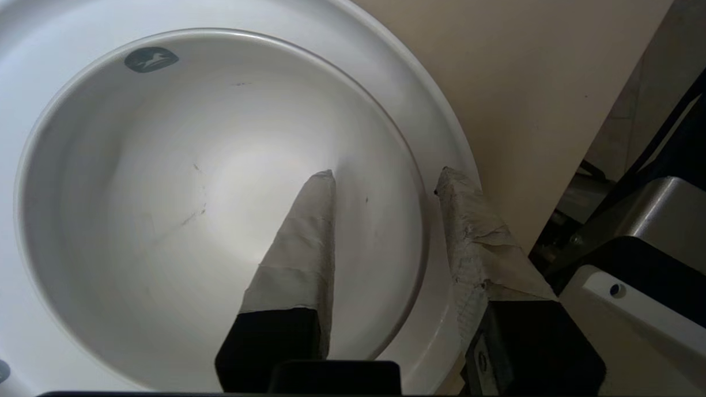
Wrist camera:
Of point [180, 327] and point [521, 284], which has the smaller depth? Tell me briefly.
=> Looking at point [180, 327] and point [521, 284], the camera sits closer to point [521, 284].
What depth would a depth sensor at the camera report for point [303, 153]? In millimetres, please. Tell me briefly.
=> Point [303, 153] has a depth from the camera of 171 mm.
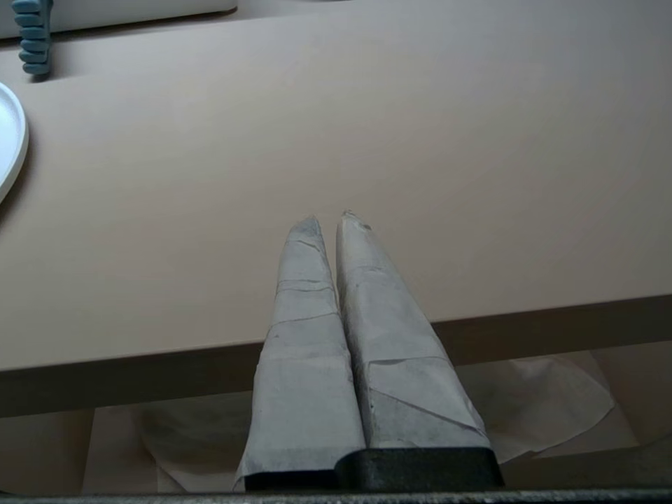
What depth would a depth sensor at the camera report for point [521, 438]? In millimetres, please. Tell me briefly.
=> Point [521, 438] has a depth from the camera of 622 mm.
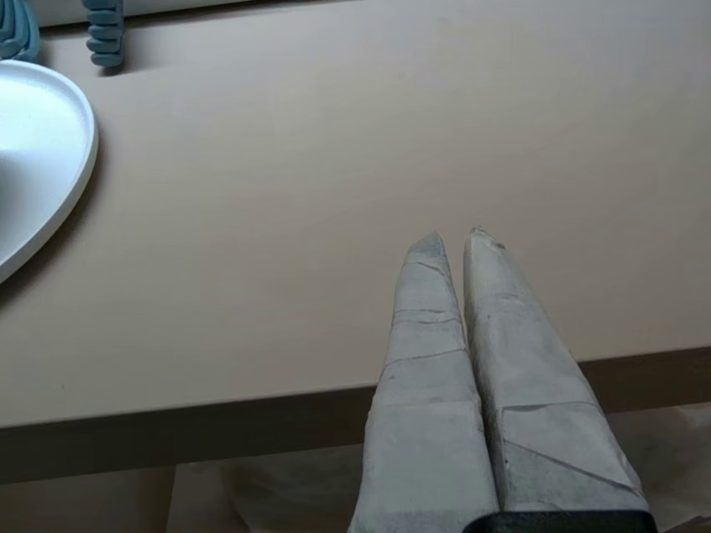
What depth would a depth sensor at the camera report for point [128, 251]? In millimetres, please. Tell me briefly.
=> Point [128, 251] has a depth from the camera of 285 mm.
